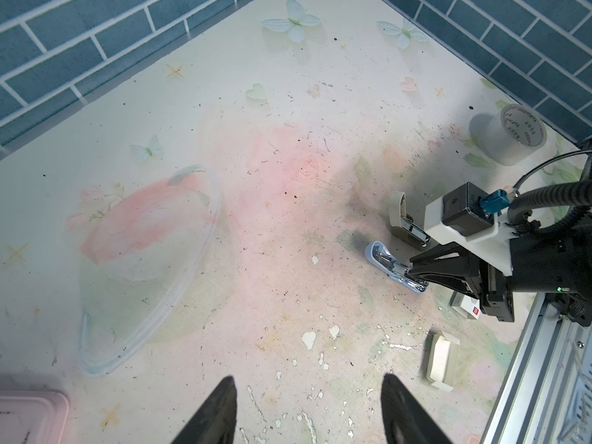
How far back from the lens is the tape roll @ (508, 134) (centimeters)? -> 42.1 cm
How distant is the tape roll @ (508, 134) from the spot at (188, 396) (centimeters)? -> 60.4 cm
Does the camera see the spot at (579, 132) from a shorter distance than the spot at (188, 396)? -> Nope
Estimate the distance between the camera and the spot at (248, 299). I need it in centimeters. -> 32.6 cm
